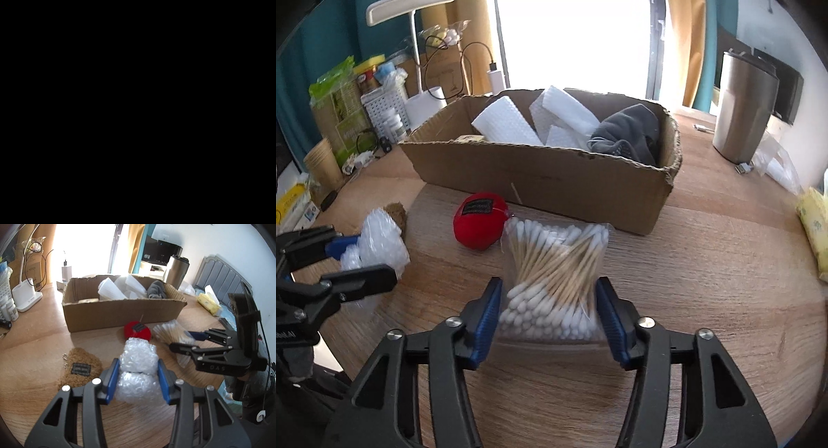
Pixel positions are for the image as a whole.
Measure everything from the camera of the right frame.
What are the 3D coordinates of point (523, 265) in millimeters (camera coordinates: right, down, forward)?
(-14, 22, 119)

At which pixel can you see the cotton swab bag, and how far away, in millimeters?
(555, 275), 112 millimeters

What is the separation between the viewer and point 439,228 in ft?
0.599

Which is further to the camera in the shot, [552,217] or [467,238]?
[552,217]

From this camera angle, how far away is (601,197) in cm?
13.7

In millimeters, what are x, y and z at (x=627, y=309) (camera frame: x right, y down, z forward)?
(36, 38, 87)

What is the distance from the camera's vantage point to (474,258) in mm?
158

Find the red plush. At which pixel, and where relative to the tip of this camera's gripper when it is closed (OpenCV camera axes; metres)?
(480, 221), offset (-0.051, -0.040, 0.020)

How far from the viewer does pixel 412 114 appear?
348 mm

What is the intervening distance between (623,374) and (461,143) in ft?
0.613

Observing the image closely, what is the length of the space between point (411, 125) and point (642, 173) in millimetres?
481

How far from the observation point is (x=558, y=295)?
105mm

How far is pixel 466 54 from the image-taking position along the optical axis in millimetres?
386

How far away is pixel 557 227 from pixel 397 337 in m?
0.105

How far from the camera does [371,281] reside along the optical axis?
3.52 inches

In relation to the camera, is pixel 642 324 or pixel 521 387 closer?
pixel 642 324

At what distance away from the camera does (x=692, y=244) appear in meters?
0.144

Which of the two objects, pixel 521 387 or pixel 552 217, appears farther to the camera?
pixel 552 217

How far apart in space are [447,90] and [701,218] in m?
0.575
